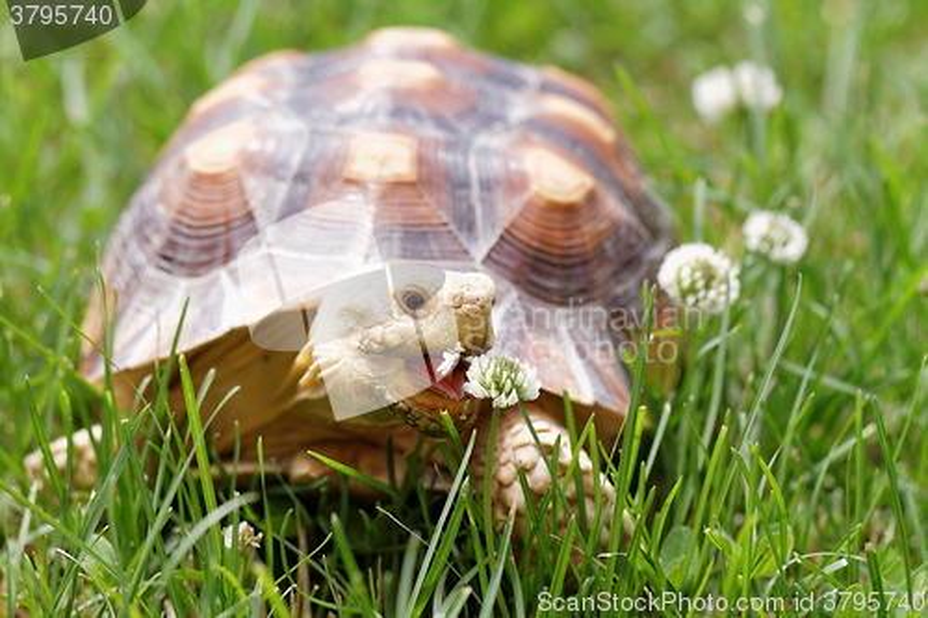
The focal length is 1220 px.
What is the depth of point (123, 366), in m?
0.276
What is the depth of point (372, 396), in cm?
24.4
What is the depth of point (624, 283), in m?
0.306
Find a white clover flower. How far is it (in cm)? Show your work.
Location: (698, 277)
Opposite edges: (661, 264), (739, 292)
Apparent size = √((739 - 661)² + (292 - 264)²) = 83 px
Real size ≈ 1.9 cm
Distance from the camera = focal length × real size / apparent size = 1220 × 1.9 / 83 = 27.9 cm
